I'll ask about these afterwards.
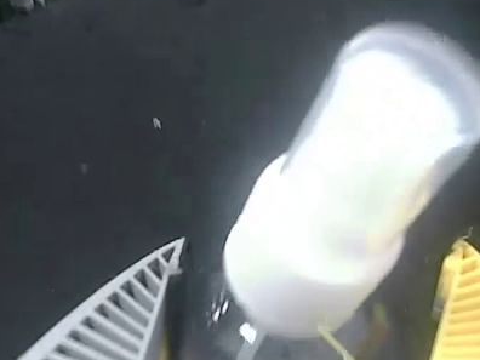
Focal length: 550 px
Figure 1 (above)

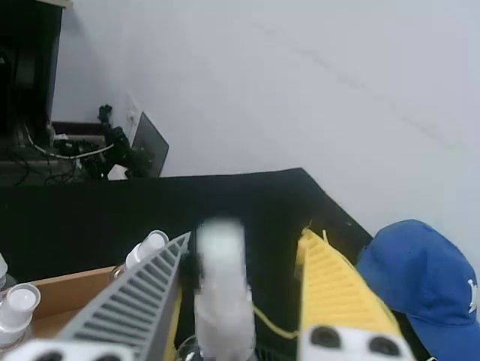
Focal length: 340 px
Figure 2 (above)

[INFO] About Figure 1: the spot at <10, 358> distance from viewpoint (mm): 213
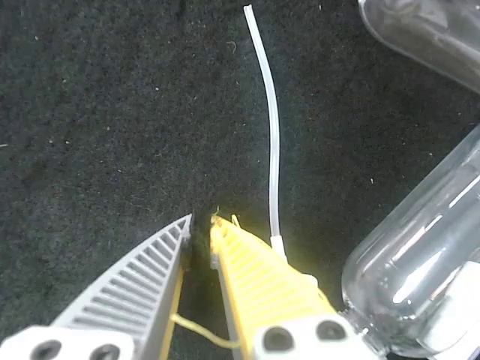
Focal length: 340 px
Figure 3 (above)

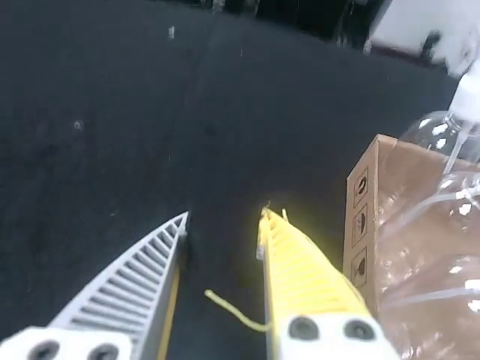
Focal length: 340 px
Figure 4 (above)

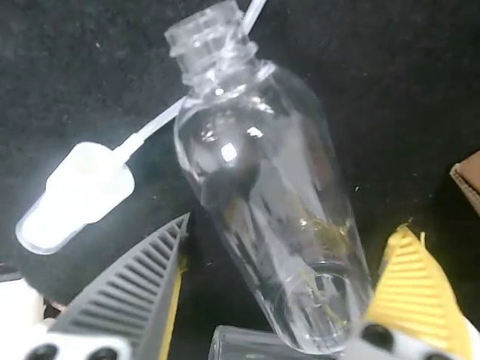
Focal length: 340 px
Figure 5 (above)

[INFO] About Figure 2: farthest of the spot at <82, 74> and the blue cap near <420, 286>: spot at <82, 74>
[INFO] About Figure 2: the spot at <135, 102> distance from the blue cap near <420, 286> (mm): 1449
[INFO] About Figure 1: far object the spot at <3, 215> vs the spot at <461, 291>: spot at <3, 215>
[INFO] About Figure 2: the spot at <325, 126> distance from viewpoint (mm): 859
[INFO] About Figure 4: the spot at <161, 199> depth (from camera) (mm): 294
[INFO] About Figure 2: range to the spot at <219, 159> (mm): 1198
